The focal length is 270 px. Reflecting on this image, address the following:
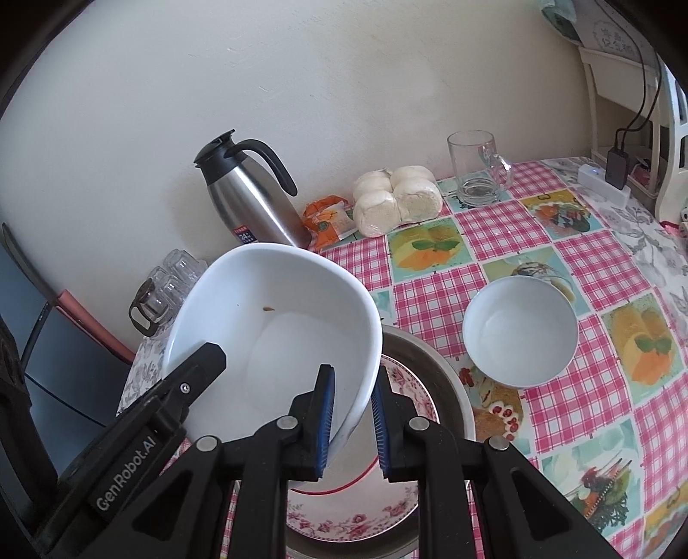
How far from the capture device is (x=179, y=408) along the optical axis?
9.0 centimetres

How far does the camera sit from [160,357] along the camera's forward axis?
0.512 meters

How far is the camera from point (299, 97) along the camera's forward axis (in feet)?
1.270

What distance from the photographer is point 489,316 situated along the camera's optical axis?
0.237 metres

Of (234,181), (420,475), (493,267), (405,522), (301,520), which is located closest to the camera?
(420,475)

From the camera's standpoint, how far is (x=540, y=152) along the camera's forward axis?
414 millimetres

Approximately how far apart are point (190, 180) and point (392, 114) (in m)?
0.485

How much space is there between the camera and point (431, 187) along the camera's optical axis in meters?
0.364

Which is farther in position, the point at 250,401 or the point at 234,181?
the point at 234,181

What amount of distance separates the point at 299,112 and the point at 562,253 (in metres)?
0.513

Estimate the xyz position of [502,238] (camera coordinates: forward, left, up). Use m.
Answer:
(0.322, -0.219, 0.093)

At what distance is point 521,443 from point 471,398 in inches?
2.78

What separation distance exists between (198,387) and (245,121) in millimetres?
532

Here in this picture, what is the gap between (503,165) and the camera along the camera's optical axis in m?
0.294

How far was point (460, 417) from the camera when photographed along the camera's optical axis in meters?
0.172

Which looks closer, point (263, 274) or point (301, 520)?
point (263, 274)

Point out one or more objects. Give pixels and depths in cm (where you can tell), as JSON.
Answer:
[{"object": "small white bowl", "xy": [520, 331], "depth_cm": 22.1}, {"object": "large white bowl", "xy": [275, 344], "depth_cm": 16.7}, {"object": "checked tablecloth", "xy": [602, 267]}, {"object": "floral plate", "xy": [353, 516], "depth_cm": 16.6}, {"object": "metal basin", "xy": [452, 387], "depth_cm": 18.9}]

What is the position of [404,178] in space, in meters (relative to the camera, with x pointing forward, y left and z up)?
(0.389, -0.091, 0.203)
